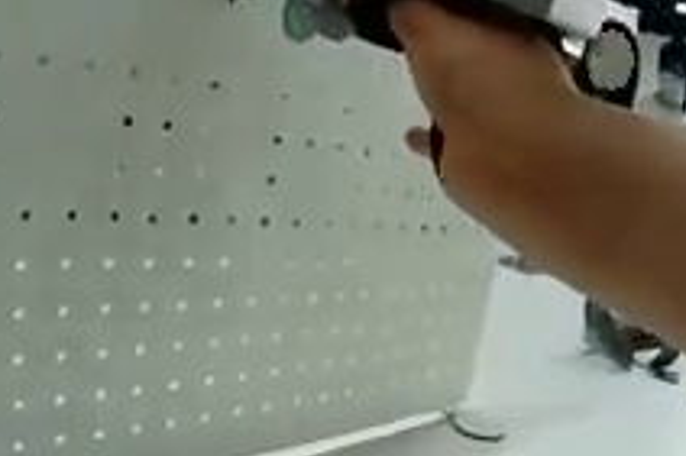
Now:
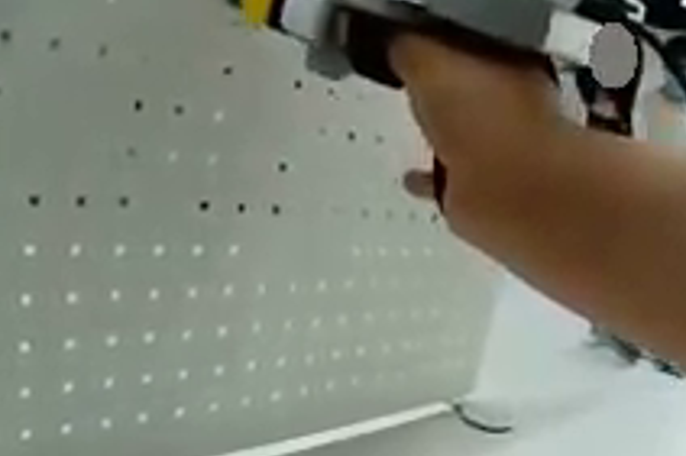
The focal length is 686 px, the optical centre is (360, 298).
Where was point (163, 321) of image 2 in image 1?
[154, 333]
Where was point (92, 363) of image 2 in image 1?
[84, 375]
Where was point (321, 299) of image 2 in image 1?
[313, 309]
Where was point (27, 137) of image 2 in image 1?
[18, 152]
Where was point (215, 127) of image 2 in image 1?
[204, 140]
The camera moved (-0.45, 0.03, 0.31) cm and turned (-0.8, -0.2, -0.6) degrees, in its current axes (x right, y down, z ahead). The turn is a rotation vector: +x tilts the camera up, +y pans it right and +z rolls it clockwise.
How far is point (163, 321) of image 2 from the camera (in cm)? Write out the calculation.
Same point in image 1: (154, 333)
Lens distortion: small
With the camera's turn undone = (154, 333) rotated by (0.8, 0.2, 0.6) degrees = (156, 321)
Disparity in x = 156 - 163 = -7 px, too small to triangulate
Depth ≈ 38.5 cm
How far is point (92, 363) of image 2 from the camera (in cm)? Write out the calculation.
Same point in image 1: (84, 375)
Lens distortion: too large to triangulate
Depth ≈ 35.9 cm
